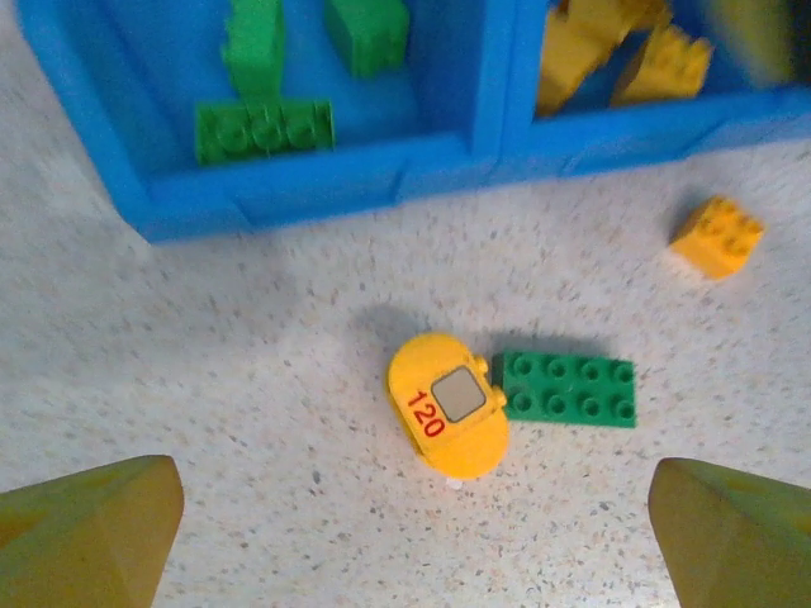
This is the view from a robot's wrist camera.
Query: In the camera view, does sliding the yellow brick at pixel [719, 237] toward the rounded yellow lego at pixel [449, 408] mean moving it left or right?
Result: left
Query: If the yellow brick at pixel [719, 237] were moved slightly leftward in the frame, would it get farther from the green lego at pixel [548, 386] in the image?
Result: no
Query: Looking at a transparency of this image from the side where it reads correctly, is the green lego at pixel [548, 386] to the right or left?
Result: right
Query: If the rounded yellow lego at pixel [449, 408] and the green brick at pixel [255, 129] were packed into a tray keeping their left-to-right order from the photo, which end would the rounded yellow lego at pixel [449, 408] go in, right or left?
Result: right
